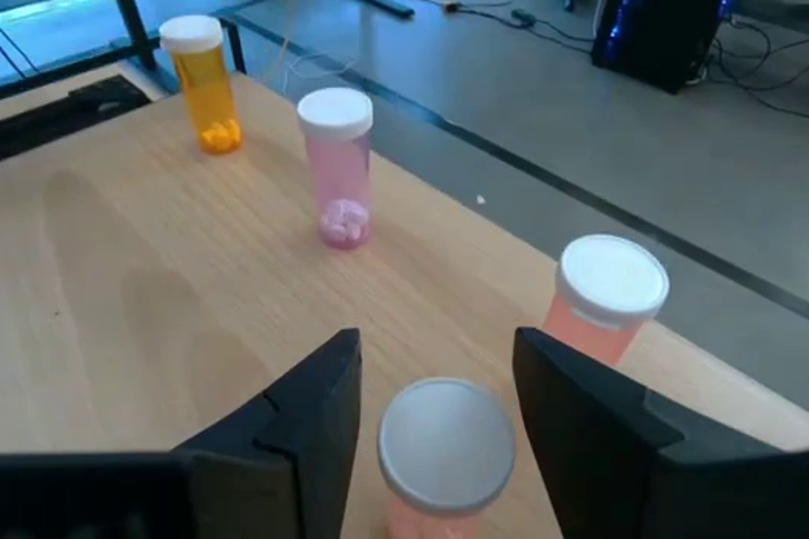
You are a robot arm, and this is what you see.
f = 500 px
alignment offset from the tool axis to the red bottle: Left 0.2cm, down 1.0cm.
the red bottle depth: 9.2cm.
